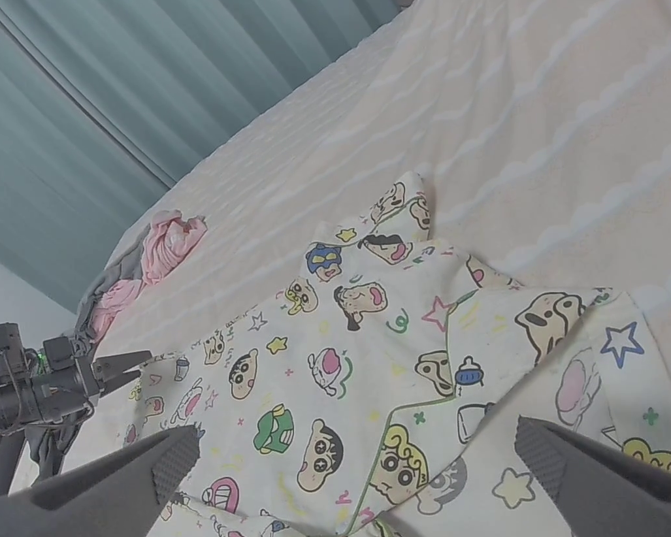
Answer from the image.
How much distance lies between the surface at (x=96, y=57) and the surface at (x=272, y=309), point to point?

160.7 centimeters

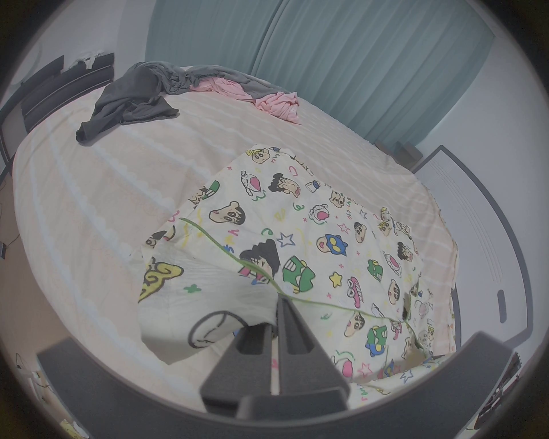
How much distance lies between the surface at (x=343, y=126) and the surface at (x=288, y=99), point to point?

67.1 centimeters

